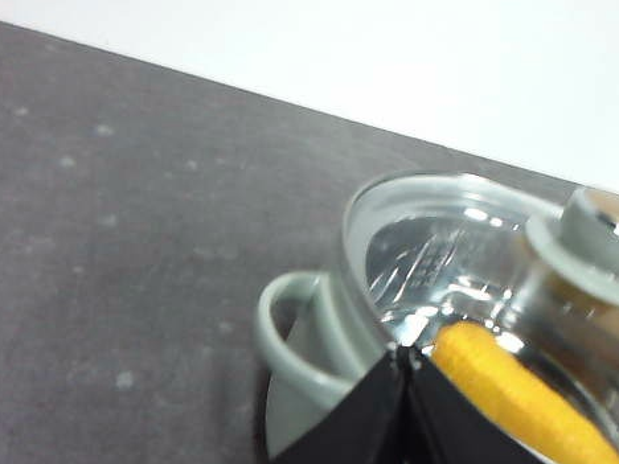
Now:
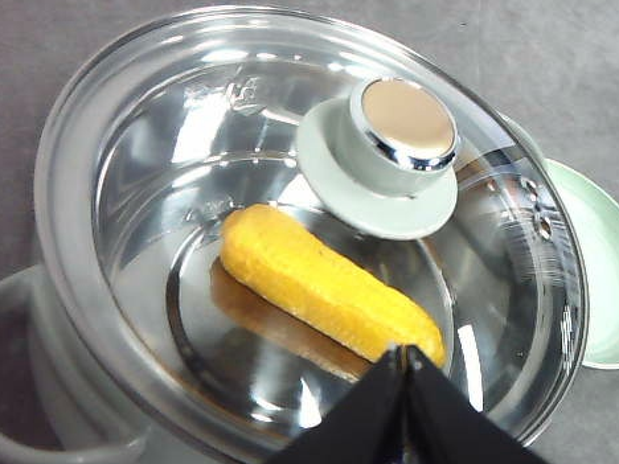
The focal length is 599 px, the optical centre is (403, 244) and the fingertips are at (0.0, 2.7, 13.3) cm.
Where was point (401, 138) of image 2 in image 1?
[617, 218]
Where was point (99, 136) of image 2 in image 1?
[378, 224]
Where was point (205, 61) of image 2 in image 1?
[456, 212]
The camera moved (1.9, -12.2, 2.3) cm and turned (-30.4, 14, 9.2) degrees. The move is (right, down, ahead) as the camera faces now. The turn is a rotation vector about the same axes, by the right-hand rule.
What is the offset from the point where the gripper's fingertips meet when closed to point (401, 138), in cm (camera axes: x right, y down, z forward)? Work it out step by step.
In image 1: (617, 218)
Lens distortion: small
Without the rotation = (617, 218) rotated by (30.4, -14, -9.2) degrees = (449, -160)
Shift in y = -160 - 138 = -298 px
Pixels from centre = -160 - 244 = -404 px
Depth = (focal length · move down - pixels from centre · move ahead) / shift = (599 · (-12.2) - (-404) · 2.3) / (-298) = (-7307.8 - (-929.2)) / (-298) = -6378.6 / (-298) = 21.4 cm
Right of the camera = (x - centre x) · depth / focal length = (401 - 403) · 21.4 / 599 = -0.1 cm
Down from the camera = (y - centre y) · depth / focal length = (138 - 244) · 21.4 / 599 = -3.8 cm
From the fingertips = (right, down, depth) - fingertips = (-0.1, -3.8, 21.4) - (0.0, 2.7, 13.3) = (-0.1, -6.5, 8.1) cm
Between the fingers? no
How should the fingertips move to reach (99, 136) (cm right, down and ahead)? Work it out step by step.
In image 1: (378, 224)
Lens distortion: small
Without the rotation = (378, 224) rotated by (30.4, -14, -9.2) degrees = (171, -125)
Shift in y = -125 - 136 = -261 px
Pixels from centre = -125 - 244 = -369 px
Depth = (focal length · move down - pixels from centre · move ahead) / shift = (599 · (-12.2) - (-369) · 2.3) / (-261) = (-7307.8 - (-848.7)) / (-261) = -6459.1 / (-261) = 24.7 cm
Right of the camera = (x - centre x) · depth / focal length = (99 - 403) · 24.7 / 599 = -12.5 cm
Down from the camera = (y - centre y) · depth / focal length = (136 - 244) · 24.7 / 599 = -4.5 cm
From the fingertips = (right, down, depth) - fingertips = (-12.5, -4.5, 24.7) - (0.0, 2.7, 13.3) = (-12.5, -7.2, 11.4) cm
Between the fingers? no
